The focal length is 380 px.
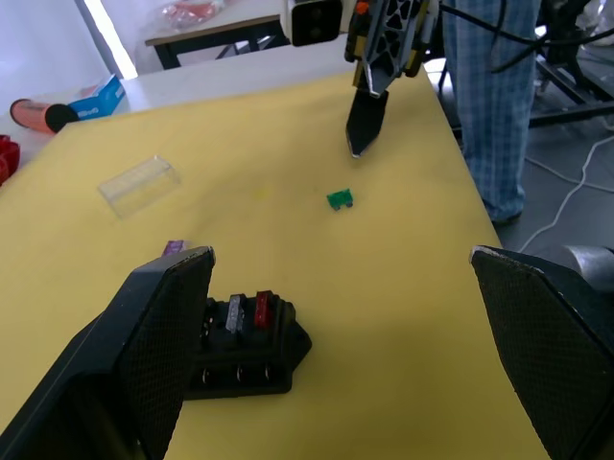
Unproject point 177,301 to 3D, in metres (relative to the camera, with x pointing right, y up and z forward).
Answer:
(-0.025, -0.016, 0.076)

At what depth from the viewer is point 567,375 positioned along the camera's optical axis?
6.4 centimetres

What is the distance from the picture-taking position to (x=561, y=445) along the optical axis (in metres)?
0.07

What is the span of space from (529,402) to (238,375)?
133mm

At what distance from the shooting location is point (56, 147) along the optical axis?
1.719ft

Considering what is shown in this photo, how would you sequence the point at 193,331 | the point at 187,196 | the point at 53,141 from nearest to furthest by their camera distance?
the point at 193,331 → the point at 187,196 → the point at 53,141

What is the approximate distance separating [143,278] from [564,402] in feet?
0.27

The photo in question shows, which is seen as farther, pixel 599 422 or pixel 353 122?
pixel 353 122

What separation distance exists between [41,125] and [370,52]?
22.01 inches

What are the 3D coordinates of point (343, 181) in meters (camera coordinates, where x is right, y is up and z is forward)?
(0.032, 0.032, 0.304)

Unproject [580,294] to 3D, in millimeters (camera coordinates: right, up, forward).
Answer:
(51, -13, 67)

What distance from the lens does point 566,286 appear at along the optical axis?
7.0 cm

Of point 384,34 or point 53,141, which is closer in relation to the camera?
point 384,34

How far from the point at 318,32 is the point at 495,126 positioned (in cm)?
89.8

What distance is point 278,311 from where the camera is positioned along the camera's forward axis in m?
0.19

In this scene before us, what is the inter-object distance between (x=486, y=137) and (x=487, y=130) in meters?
0.02

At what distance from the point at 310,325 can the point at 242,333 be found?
0.149ft

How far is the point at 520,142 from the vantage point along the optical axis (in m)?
1.02

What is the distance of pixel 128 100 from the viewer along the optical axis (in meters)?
0.66

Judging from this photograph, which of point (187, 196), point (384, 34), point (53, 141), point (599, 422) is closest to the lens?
point (599, 422)

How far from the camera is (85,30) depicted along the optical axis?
114.6cm

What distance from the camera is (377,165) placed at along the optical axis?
31.0 centimetres

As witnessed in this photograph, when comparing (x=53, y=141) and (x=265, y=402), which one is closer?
(x=265, y=402)
